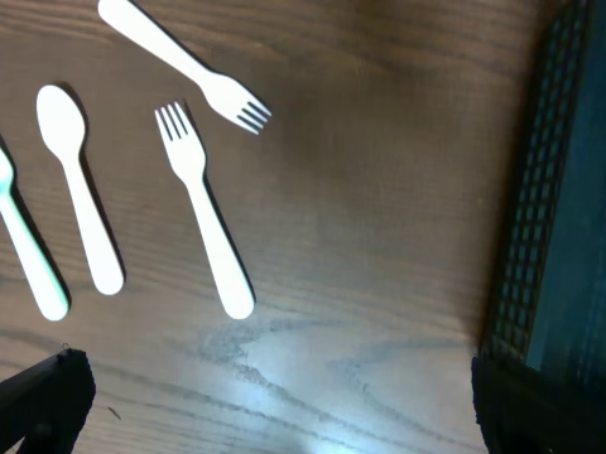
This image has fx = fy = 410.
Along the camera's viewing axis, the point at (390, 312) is 0.30 metres out.
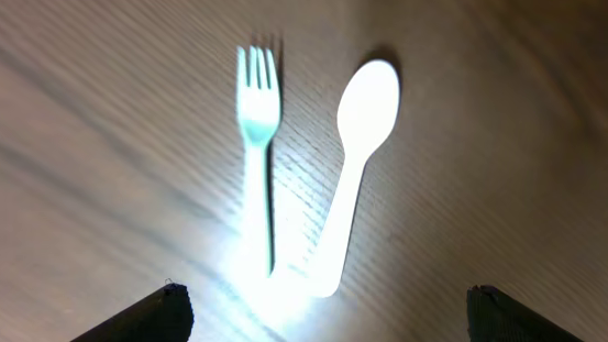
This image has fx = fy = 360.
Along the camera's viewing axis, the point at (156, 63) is 0.22 metres out.
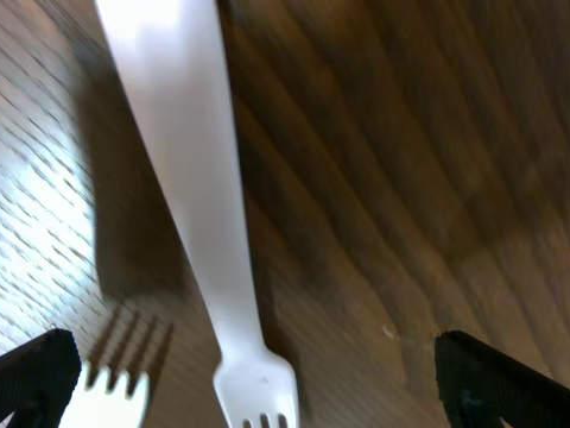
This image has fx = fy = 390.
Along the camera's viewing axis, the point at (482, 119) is 0.10 metres out.
